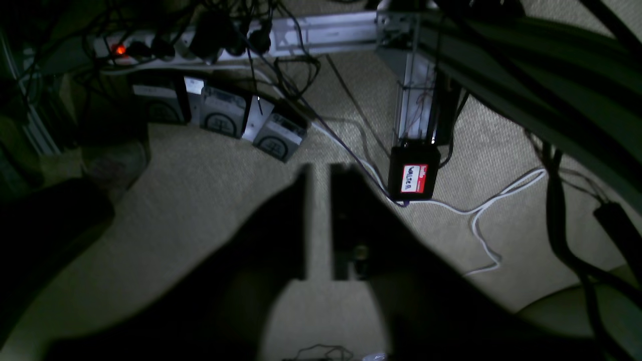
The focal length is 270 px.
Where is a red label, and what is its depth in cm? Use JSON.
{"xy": [414, 178], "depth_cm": 59.3}
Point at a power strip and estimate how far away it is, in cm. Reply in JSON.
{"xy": [147, 39], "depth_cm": 42.6}
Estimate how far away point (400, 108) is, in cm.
54.1
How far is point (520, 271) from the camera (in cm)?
90.7
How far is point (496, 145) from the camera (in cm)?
65.4
